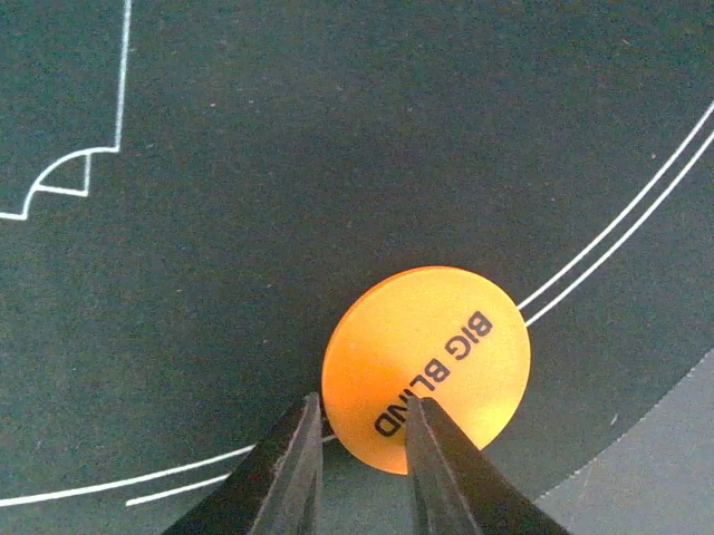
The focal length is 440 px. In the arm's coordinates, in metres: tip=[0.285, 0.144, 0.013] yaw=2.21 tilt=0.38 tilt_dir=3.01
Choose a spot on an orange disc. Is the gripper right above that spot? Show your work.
Orange disc: at (437, 333)
Where the gripper would land: (365, 420)
Offset right in the picture ≈ 0.016 m
Offset up in the picture ≈ 0.019 m
Picture right, in the arm's axes = (cos(yaw), sin(yaw)) = (cos(2.21), sin(2.21)) = (-0.597, 0.803)
Picture up, in the arm's axes = (-sin(yaw), cos(yaw)) = (-0.803, -0.597)
Move = offset right × picture right + offset up × picture up = 0.016 × (-0.597, 0.803) + 0.019 × (-0.803, -0.597) = (-0.025, 0.002) m
New position = tip + move = (0.285, 0.144) + (-0.025, 0.002) = (0.260, 0.146) m
Distance to move = √((-0.025)² + 0.002²) = 0.025 m
Lined up (within 0.02 m)? 0.025 ≥ 0.02, so no
